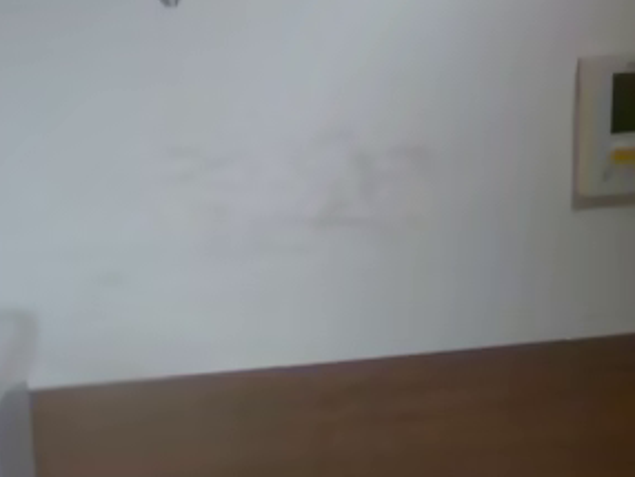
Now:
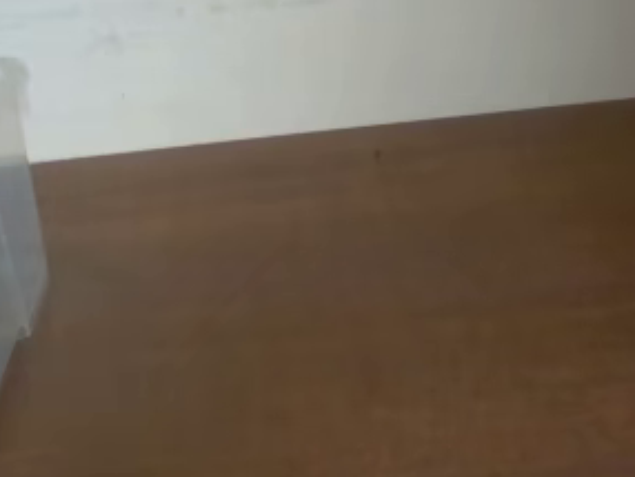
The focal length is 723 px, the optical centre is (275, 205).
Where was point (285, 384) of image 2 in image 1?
out of view
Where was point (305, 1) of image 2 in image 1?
[290, 248]
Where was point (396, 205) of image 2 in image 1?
[375, 447]
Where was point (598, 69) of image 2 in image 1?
[559, 311]
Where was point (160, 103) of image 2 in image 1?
[154, 336]
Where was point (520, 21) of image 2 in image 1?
[485, 268]
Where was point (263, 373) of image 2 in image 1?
out of view
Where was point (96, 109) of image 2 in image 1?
[93, 341]
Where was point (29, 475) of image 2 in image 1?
out of view
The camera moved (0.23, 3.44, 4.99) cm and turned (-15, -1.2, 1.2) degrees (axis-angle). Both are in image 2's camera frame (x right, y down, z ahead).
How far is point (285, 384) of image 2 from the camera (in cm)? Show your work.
Match in image 1: out of view, so can't triangulate
Estimated depth ≈ 35.9 cm
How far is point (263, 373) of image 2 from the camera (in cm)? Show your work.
Match in image 1: out of view, so can't triangulate
Estimated depth ≈ 36.7 cm
